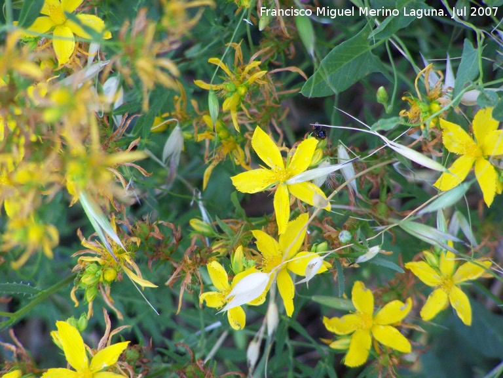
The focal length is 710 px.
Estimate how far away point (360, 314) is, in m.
0.187
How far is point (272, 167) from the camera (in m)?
0.173
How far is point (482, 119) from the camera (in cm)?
16.8
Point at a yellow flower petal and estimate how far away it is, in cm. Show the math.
Position in the image: (486, 179)
Edges: (481, 157), (490, 205)
Size in pixels = √((490 − 481)² + (205 − 157)²) = 49 px
Actual size ≈ 1.1 cm
Distance = focal length × actual size ÷ size in pixels = 710 × 1.1 ÷ 49 = 15.9 cm
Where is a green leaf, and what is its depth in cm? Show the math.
Position in the image: (344, 67)
Edges: (305, 96), (374, 45)
Size in pixels = √((374 − 305)² + (96 − 45)²) = 86 px
Actual size ≈ 2.2 cm
Distance = focal length × actual size ÷ size in pixels = 710 × 2.2 ÷ 86 = 18.2 cm
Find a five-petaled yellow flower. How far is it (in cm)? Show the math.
Position in the image: (280, 176)
Edges: (254, 132), (325, 209)
Size in pixels = √((325 − 254)² + (209 − 132)²) = 105 px
Actual size ≈ 2.5 cm
Distance = focal length × actual size ÷ size in pixels = 710 × 2.5 ÷ 105 = 16.9 cm
